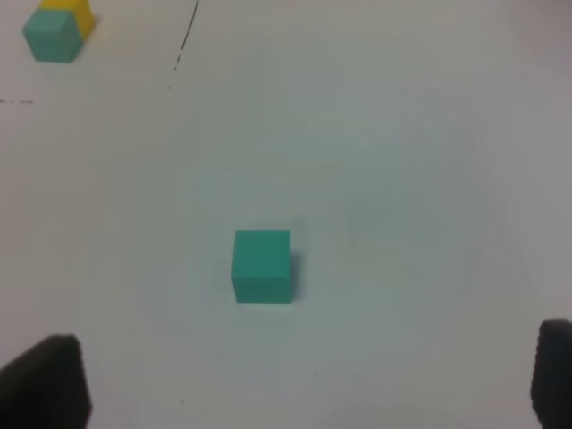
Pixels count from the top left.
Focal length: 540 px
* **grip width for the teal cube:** 0.040 metres.
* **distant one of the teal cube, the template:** The template.
